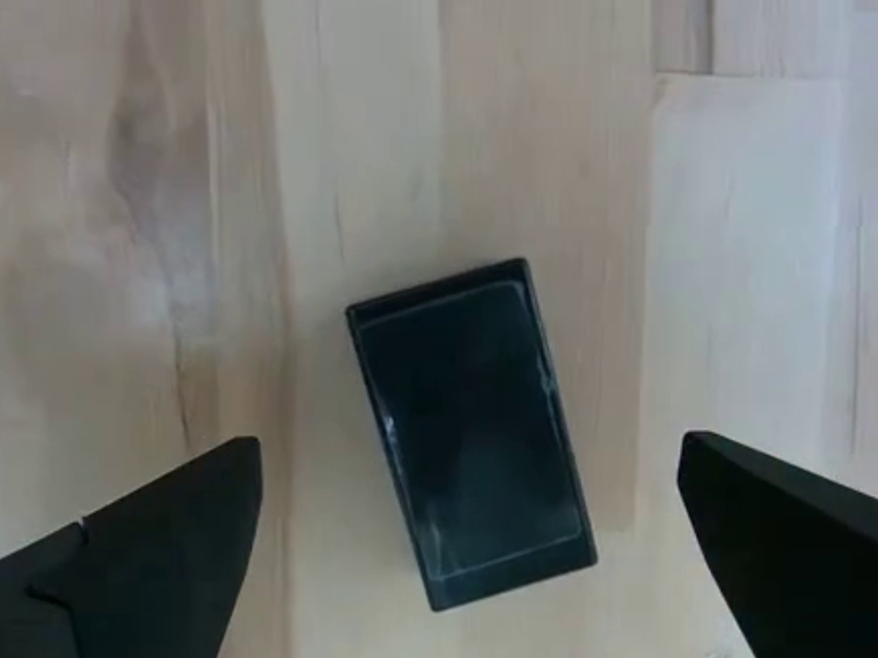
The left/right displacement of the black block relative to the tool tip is 0.2cm left.
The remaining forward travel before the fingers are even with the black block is 1.2cm.
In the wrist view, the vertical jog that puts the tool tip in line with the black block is 0.2cm up.
